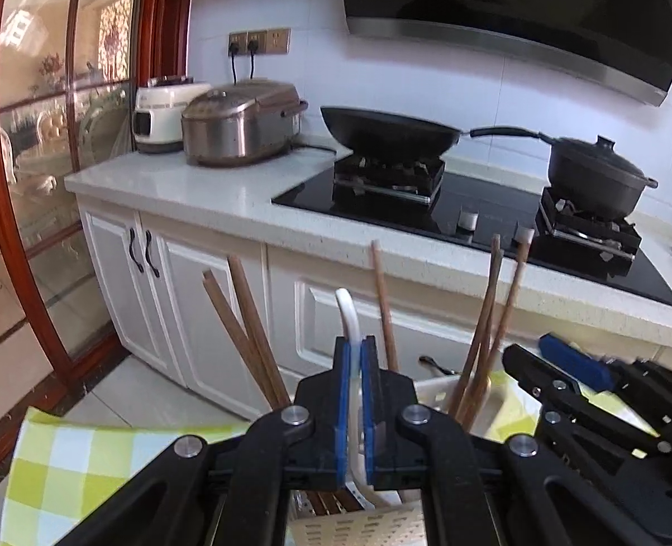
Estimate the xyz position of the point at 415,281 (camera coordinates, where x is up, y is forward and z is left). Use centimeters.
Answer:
(-1.3, 50.8, -12.0)

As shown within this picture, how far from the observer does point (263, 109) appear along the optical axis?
77.7 centimetres

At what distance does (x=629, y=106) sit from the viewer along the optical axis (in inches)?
24.48

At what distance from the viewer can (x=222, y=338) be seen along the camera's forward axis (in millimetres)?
813

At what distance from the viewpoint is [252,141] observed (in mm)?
804

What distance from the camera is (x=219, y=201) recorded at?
623 millimetres

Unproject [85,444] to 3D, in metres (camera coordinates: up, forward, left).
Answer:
(-0.191, 0.271, 0.281)

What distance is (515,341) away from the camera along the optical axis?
49.8 centimetres

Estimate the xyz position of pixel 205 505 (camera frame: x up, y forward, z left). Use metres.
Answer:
(-0.053, 0.062, 0.031)

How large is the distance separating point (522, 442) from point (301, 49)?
1166 millimetres

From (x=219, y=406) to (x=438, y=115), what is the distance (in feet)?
3.876

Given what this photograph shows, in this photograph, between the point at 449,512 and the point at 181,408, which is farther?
the point at 181,408

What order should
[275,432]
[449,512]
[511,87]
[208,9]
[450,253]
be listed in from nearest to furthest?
[449,512], [275,432], [450,253], [511,87], [208,9]

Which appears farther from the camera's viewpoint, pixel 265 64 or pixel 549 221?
pixel 265 64

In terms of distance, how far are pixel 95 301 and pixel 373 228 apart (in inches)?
50.68

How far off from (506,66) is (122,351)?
68.50 inches

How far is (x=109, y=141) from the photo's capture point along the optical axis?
3.501 ft

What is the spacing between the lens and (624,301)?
396 mm

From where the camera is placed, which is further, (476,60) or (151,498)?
(476,60)

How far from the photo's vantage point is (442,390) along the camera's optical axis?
218mm

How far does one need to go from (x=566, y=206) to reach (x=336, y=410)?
0.671 meters

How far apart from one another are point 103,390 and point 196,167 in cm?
96.7

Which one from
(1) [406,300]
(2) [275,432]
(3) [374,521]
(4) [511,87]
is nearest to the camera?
(2) [275,432]
